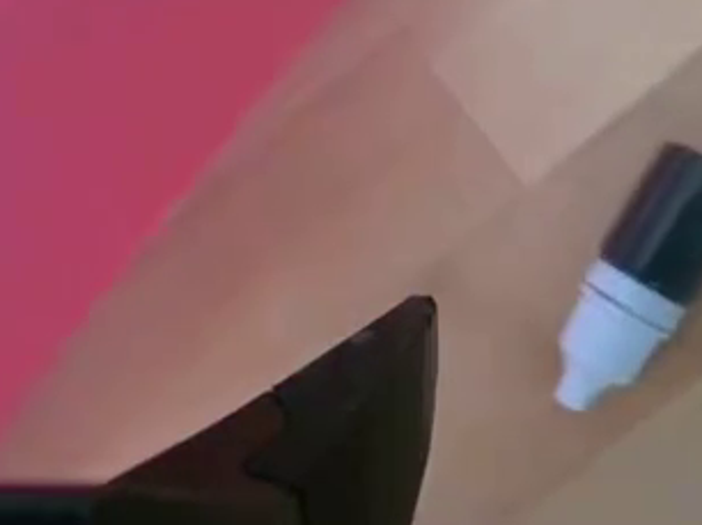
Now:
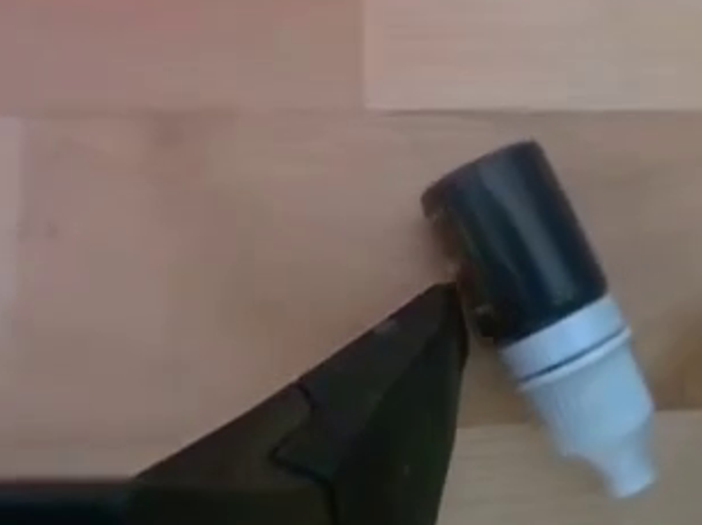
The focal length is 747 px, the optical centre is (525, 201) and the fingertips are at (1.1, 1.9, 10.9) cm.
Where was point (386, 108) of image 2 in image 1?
[541, 175]
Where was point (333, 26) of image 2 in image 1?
[471, 148]
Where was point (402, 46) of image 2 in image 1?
[520, 128]
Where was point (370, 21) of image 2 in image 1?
[489, 128]
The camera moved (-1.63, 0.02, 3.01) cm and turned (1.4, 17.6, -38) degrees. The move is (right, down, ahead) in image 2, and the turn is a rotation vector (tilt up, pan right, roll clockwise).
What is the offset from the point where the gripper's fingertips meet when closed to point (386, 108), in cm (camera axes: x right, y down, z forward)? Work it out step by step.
Match in image 1: (541, 175)
Lens distortion: small
Without the rotation = (541, 175) rotated by (-1.4, -17.6, 38) degrees = (330, 132)
Parallax in x = 330 - 386 = -56 px
Pixels from centre = 330 - 525 = -195 px
Depth = (focal length * move right - pixels from centre * move ahead) / parallax = (747 * (-1.63) - (-195) * 3.01) / (-56) = (-1217.61 - (-586.95)) / (-56) = -630.66 / (-56) = 11.3 cm
Right of the camera = (x - centre x) * depth / focal length = (386 - 525) * 11.3 / 747 = -2.1 cm
Down from the camera = (y - centre y) * depth / focal length = (108 - 201) * 11.3 / 747 = -1.4 cm
Offset = (right, down, depth) - fingertips = (-2.1, -1.4, 11.3) - (1.1, 1.9, 10.9) = (-3.2, -3.3, 0.4) cm
Between the fingers? no
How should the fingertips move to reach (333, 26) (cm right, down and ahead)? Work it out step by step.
Match in image 1: (471, 148)
Lens distortion: small
Without the rotation = (471, 148) rotated by (-1.4, -17.6, 38) degrees = (288, 62)
Parallax in x = 288 - 333 = -45 px
Pixels from centre = 288 - 525 = -237 px
Depth = (focal length * move right - pixels from centre * move ahead) / parallax = (747 * (-1.63) - (-237) * 3.01) / (-45) = (-1217.61 - (-713.37)) / (-45) = -504.24 / (-45) = 11.2 cm
Right of the camera = (x - centre x) * depth / focal length = (333 - 525) * 11.2 / 747 = -2.9 cm
Down from the camera = (y - centre y) * depth / focal length = (26 - 201) * 11.2 / 747 = -2.6 cm
Offset = (right, down, depth) - fingertips = (-2.9, -2.6, 11.2) - (1.1, 1.9, 10.9) = (-4.0, -4.5, 0.3) cm
Between the fingers? no
